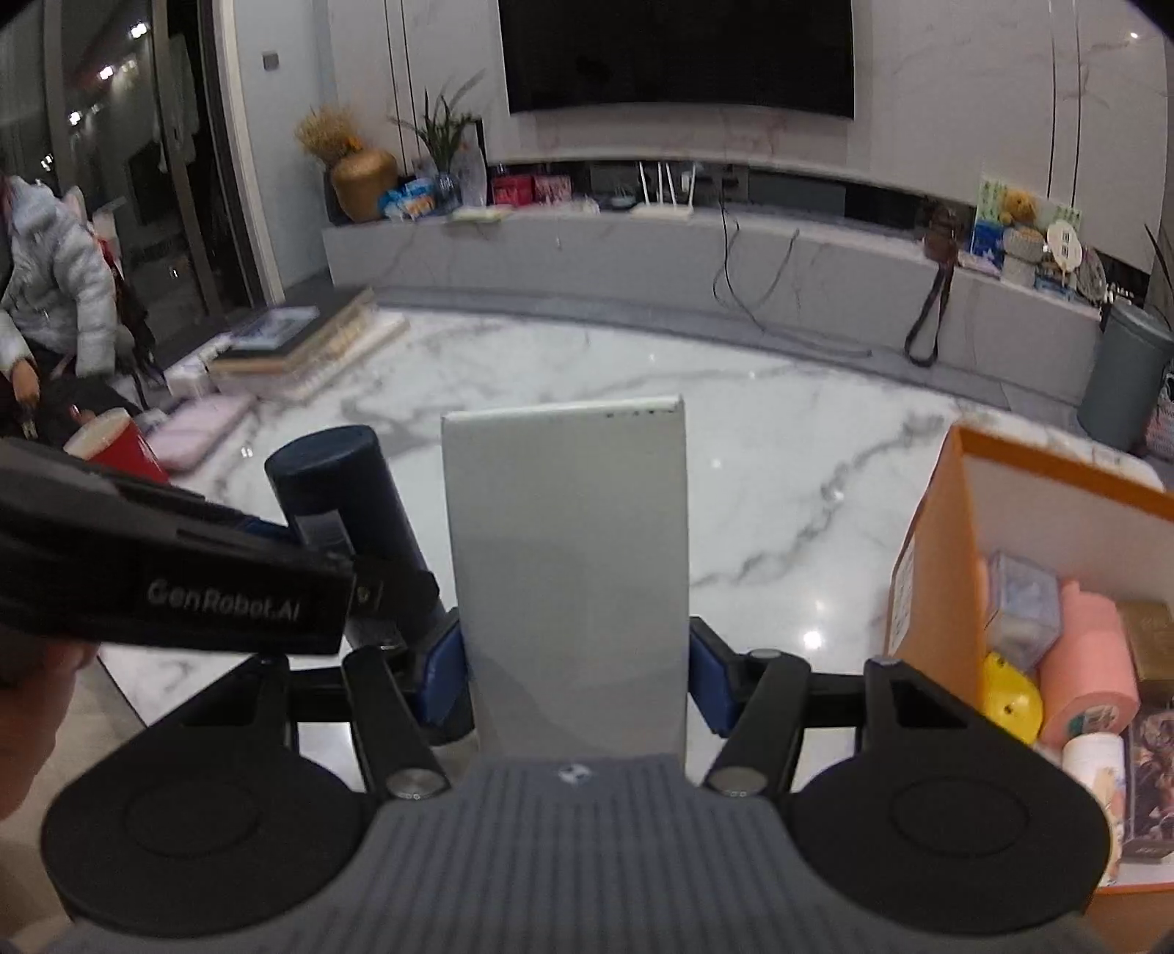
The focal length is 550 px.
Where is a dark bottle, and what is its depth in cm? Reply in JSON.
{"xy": [331, 478], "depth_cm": 14.5}
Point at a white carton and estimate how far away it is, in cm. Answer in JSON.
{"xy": [573, 566], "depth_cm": 11.6}
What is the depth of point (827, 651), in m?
0.270
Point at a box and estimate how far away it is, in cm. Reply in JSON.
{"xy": [947, 558], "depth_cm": 18.7}
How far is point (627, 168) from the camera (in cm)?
174.9
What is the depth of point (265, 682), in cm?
7.7
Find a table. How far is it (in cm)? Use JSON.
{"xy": [793, 456], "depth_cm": 40.8}
